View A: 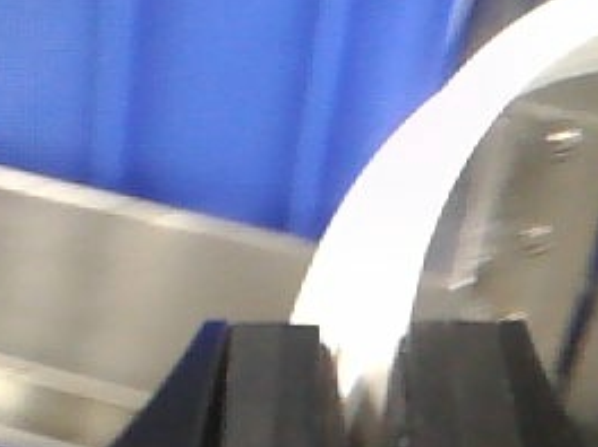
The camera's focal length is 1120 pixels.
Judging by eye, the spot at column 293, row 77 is 33.7 cm from the camera.
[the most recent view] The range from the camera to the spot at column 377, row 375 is 11.1 cm.
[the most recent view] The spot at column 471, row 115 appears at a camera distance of 13.7 cm.
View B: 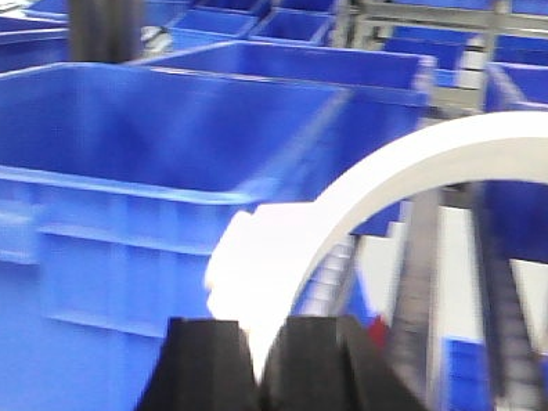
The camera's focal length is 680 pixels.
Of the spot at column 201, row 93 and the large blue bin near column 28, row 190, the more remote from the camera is the spot at column 201, row 93.
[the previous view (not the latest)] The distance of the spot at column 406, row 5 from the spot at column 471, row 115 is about 18.5 cm.
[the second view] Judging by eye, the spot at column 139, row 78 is 76.1 cm from the camera.
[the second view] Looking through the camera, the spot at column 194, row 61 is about 94.2 cm away.
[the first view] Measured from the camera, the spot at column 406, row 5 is 31.6 cm away.
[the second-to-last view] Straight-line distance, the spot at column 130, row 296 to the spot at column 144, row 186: 3.6 cm.
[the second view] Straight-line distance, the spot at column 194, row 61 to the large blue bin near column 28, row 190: 61.4 cm.
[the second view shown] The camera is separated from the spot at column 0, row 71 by 93.3 cm.
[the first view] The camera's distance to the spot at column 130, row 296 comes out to 37.0 cm.
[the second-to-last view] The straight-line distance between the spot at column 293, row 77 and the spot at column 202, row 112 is 3.1 cm.
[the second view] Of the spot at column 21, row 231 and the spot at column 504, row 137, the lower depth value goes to the spot at column 504, row 137.
